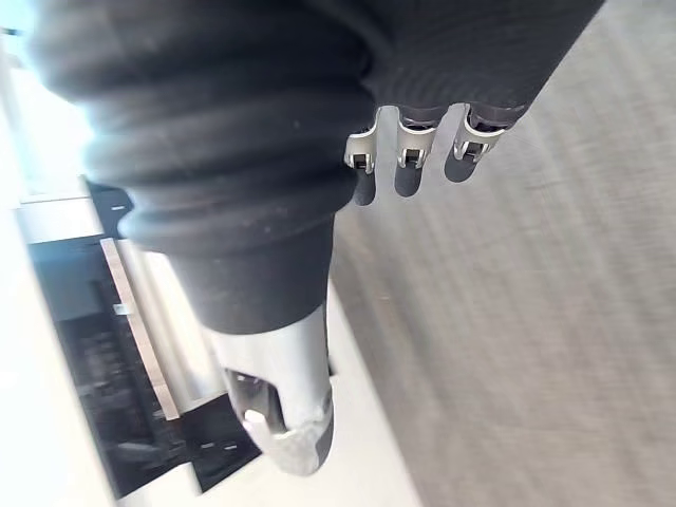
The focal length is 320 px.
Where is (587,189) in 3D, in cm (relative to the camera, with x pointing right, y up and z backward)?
(42.1, 12.5, -51.6)

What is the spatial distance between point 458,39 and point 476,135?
8.8 cm

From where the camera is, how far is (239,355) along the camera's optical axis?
0.070 m

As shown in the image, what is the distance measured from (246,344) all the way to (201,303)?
13mm

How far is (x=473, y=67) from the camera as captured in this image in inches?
3.06

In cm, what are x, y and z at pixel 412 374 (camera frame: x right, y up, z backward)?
(24.2, -31.6, -92.7)

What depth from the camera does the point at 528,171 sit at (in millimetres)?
568

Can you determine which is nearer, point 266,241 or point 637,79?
point 266,241

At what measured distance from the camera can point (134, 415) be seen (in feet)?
2.490

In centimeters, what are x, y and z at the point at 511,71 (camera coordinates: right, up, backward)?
(4.7, 5.0, -8.2)

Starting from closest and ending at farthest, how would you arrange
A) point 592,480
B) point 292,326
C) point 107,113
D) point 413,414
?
1. point 107,113
2. point 292,326
3. point 592,480
4. point 413,414

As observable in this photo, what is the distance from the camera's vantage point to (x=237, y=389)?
7.6 cm

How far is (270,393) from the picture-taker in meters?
0.074

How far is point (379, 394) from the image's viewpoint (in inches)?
41.80

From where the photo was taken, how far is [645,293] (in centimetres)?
50.0

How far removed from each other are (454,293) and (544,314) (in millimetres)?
182

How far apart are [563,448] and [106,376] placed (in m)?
1.030

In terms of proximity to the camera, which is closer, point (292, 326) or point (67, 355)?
point (292, 326)

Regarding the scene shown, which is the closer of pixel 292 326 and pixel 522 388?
pixel 292 326

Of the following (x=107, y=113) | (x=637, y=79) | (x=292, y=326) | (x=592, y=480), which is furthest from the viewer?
(x=592, y=480)

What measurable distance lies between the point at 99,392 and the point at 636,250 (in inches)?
42.84

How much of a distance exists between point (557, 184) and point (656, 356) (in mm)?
323

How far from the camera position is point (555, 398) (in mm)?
647
